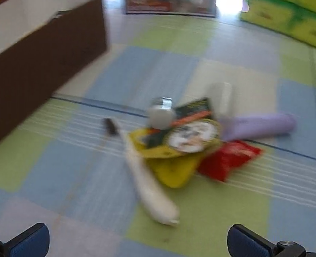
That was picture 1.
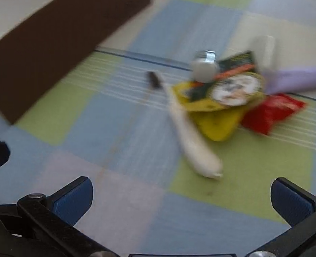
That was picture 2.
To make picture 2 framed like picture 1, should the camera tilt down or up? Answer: up
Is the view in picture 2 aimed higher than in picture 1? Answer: no
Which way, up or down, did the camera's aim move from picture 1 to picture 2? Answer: down
